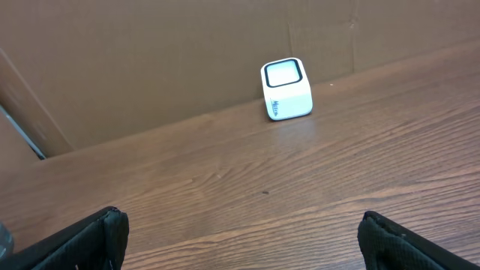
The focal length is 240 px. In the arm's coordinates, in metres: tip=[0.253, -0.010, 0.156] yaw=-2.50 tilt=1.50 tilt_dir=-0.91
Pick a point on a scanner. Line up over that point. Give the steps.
Scanner: pixel (286, 88)
Going straight down, the gripper lands: below the image
Error right in the image ≈ 0.066 m
Error up in the image ≈ 0.390 m
Image right, in the arm's axes = (cos(yaw), sin(yaw)) = (cos(-2.50), sin(-2.50)) = (-0.801, -0.598)
Image up, in the arm's axes = (-sin(yaw), cos(yaw)) = (0.598, -0.801)
Move = error right × image right + error up × image up = 0.066 × (-0.801, -0.598) + 0.390 × (0.598, -0.801) = (0.180, -0.352) m
Goal = tip + move = (0.253, -0.010) + (0.180, -0.352) = (0.433, -0.362) m
Distance to move = √(0.180² + (-0.352)²) = 0.395 m
Lined up to begin with (within 0.02 m)? 0.395 ≥ 0.02, so no
